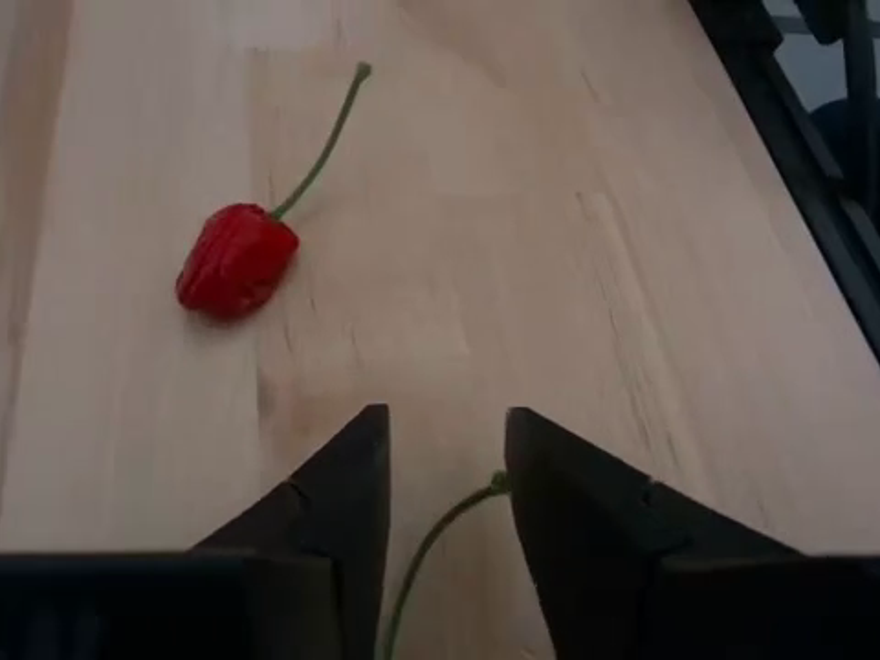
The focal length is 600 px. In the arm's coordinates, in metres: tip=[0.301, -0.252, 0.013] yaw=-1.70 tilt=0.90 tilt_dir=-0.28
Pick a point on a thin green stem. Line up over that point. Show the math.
Thin green stem: pixel (422, 552)
Where the gripper would land: (430, 462)
Error right in the image ≈ -0.002 m
Error up in the image ≈ -0.017 m
Image right, in the arm's axes = (cos(yaw), sin(yaw)) = (cos(-1.70), sin(-1.70)) = (-0.129, -0.992)
Image up, in the arm's axes = (-sin(yaw), cos(yaw)) = (0.992, -0.129)
Move = error right × image right + error up × image up = -0.002 × (-0.129, -0.992) + (-0.017) × (0.992, -0.129) = (-0.017, 0.004) m
Target = tip + move = (0.301, -0.252) + (-0.017, 0.004) = (0.284, -0.248) m
Length of the move = √((-0.017)² + 0.004²) = 0.017 m
Lined up before moving (within 0.02 m)? 0.017 < 0.02, so yes
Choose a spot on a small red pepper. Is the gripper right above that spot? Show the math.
Small red pepper: pixel (237, 266)
Where the gripper would land: (430, 462)
Error right in the image ≈ -0.042 m
Error up in the image ≈ 0.037 m
Image right, in the arm's axes = (cos(yaw), sin(yaw)) = (cos(-1.70), sin(-1.70)) = (-0.129, -0.992)
Image up, in the arm's axes = (-sin(yaw), cos(yaw)) = (0.992, -0.129)
Move = error right × image right + error up × image up = -0.042 × (-0.129, -0.992) + 0.037 × (0.992, -0.129) = (0.042, 0.037) m
Target = tip + move = (0.301, -0.252) + (0.042, 0.037) = (0.343, -0.215) m
Length of the move = √(0.042² + 0.037²) = 0.056 m
Lined up (within 0.02 m)? 0.056 ≥ 0.02, so no
